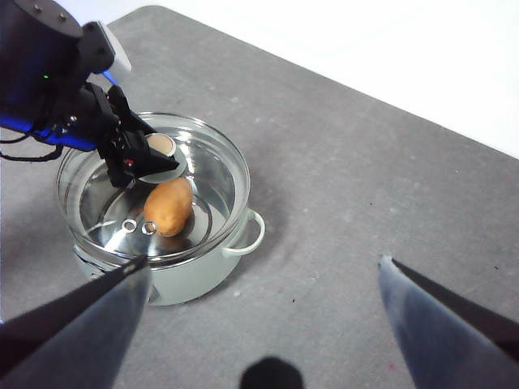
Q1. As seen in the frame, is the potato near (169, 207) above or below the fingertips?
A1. above

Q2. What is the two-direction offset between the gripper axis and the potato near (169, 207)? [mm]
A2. left by 135 millimeters, down by 131 millimeters

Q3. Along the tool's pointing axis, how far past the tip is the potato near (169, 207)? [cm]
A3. approximately 35.5 centimeters

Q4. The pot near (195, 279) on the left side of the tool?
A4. yes

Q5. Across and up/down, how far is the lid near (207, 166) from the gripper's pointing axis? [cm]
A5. left by 8.8 centimeters, down by 9.0 centimeters

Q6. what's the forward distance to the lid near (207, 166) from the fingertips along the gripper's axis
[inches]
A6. approximately 16.3 inches

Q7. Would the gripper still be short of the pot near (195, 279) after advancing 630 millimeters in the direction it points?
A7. no

